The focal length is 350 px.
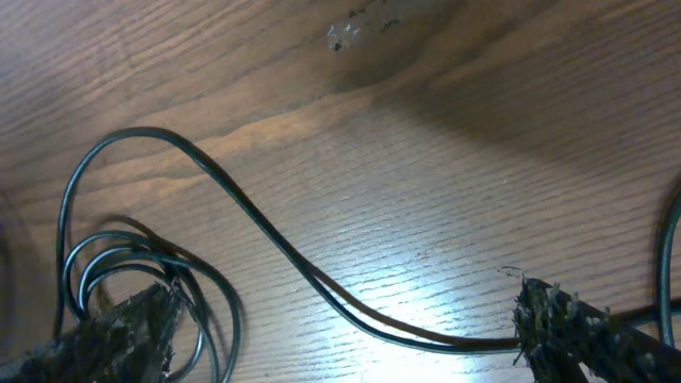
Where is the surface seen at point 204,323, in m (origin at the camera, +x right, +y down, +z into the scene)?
(-0.087, 0.088, 0.225)

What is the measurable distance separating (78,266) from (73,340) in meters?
0.235

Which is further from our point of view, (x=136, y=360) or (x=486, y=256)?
(x=486, y=256)

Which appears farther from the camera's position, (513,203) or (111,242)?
(111,242)

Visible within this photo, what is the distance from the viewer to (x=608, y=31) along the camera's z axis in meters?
0.152

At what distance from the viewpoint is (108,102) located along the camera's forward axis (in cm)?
22.9

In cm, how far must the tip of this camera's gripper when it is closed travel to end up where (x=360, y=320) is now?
11.0

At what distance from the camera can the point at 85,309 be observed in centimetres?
24.7

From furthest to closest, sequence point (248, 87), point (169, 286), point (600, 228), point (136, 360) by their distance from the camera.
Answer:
point (169, 286)
point (248, 87)
point (600, 228)
point (136, 360)

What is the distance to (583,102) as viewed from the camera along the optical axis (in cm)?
15.7

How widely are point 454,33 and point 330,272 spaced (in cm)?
14.2

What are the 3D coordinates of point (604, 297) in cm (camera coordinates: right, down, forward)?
(12.7, 5.1, 16.2)

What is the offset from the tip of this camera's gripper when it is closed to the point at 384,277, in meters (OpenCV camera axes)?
(0.026, 0.013, 0.095)

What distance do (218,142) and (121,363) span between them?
152 millimetres

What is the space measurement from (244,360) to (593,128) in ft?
0.766

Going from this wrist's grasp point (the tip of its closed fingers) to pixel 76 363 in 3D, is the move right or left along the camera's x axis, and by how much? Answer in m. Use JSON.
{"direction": "left", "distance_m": 0.047}

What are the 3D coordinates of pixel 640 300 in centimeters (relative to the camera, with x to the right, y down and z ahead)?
(14.0, 5.1, 15.9)

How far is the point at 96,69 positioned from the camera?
0.750 feet

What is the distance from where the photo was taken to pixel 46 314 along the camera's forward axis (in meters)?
0.265

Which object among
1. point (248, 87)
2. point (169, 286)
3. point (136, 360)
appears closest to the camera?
point (136, 360)

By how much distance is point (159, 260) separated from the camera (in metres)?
0.227

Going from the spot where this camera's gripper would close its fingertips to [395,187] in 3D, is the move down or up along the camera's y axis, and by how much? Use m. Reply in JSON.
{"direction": "up", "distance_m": 0.036}

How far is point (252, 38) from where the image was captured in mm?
197

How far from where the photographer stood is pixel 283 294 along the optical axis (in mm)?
208

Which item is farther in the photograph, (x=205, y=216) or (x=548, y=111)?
(x=205, y=216)

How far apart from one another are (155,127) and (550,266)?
240mm

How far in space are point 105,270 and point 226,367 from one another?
108 millimetres
